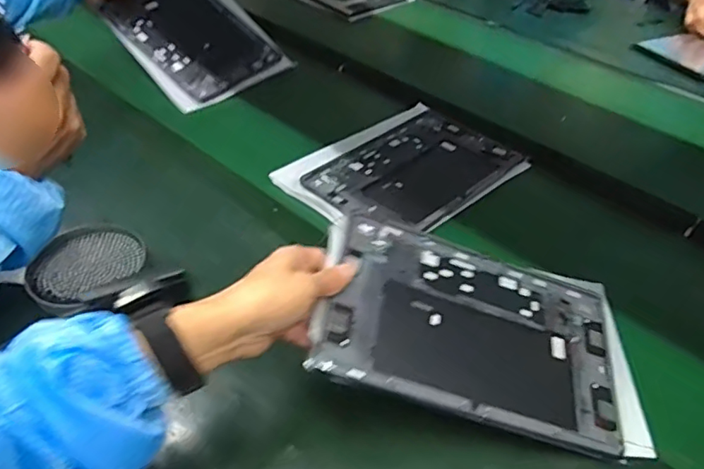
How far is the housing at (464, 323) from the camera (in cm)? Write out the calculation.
Edge pixels: (310, 322), (621, 418)
Real span ~ 27.4 cm
Apparent span = sqrt((621 - 310)**2 + (418 - 322)**2) = 325 px
Focal length ~ 550 px
Depth = focal length * real span / apparent span = 550 * 27.4 / 325 = 46.4 cm
